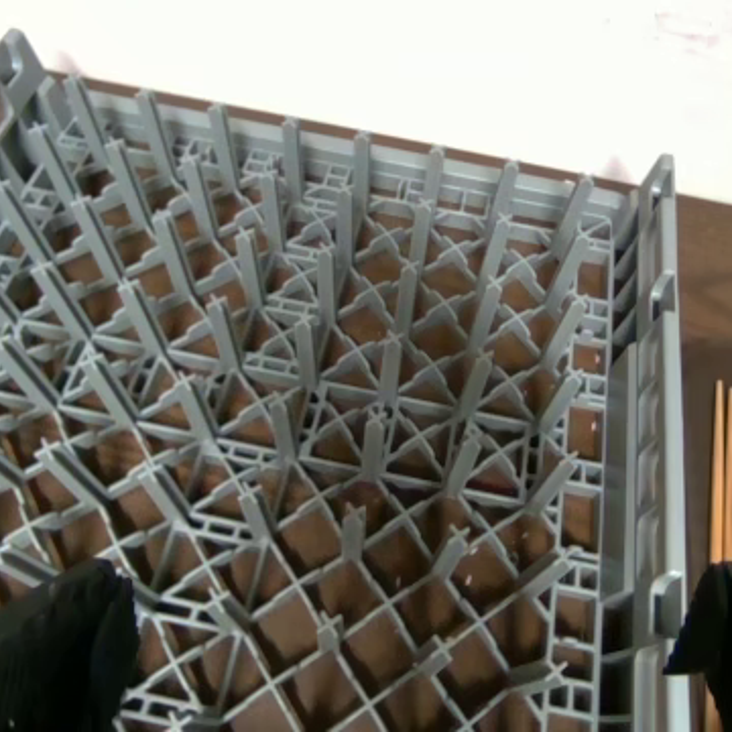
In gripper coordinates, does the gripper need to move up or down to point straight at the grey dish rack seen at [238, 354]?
Down.
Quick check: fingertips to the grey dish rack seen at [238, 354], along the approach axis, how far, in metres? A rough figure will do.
0.33 metres.
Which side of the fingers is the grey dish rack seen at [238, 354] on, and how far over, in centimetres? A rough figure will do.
Left by 11 centimetres.
